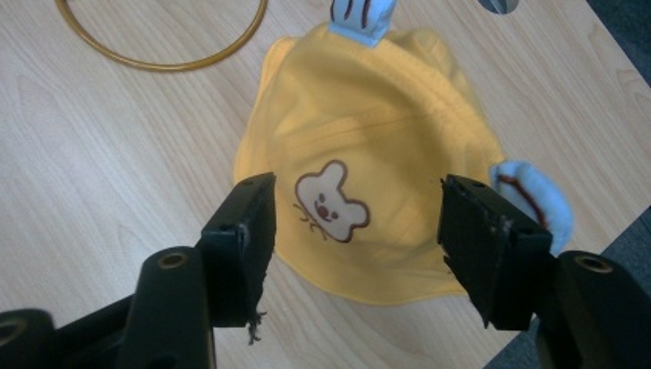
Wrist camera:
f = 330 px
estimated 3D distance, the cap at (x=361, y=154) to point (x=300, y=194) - 4cm.
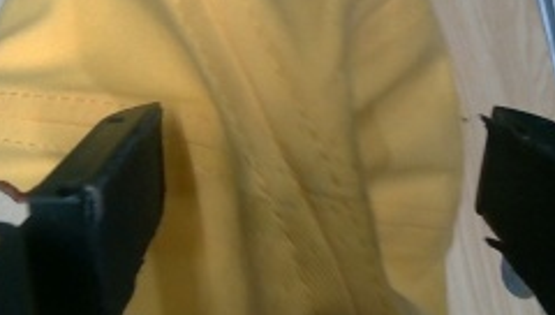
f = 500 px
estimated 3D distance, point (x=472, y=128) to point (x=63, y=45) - 39cm.
